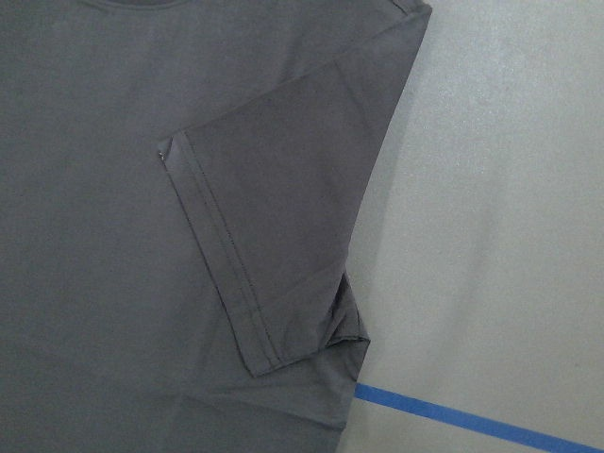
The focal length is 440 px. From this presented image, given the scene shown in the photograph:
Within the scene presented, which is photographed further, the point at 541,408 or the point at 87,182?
the point at 87,182

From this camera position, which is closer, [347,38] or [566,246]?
[566,246]

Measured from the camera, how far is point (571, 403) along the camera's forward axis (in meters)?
0.273

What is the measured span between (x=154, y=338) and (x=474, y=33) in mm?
304

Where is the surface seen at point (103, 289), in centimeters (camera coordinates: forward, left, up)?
(30.7, 14.1, -4.5)

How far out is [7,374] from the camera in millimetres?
308

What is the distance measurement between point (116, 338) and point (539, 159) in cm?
31.1

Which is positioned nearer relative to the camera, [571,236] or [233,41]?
[571,236]

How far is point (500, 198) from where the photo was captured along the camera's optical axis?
0.288 m

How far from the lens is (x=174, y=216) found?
30.7 centimetres

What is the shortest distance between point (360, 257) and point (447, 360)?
0.087 m

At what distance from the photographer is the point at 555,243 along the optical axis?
282 millimetres

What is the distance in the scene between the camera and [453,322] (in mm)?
284

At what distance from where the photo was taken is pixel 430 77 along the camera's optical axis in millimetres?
299

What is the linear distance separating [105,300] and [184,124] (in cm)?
13.7

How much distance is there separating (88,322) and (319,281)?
165mm

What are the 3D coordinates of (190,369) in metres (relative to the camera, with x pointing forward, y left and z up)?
(0.296, 0.077, -0.098)

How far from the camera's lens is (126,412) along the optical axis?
29.8 centimetres

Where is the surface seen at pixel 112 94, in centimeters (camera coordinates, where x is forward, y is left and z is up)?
(32.0, 14.0, 9.6)

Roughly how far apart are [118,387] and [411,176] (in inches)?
9.74

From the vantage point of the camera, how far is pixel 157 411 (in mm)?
295
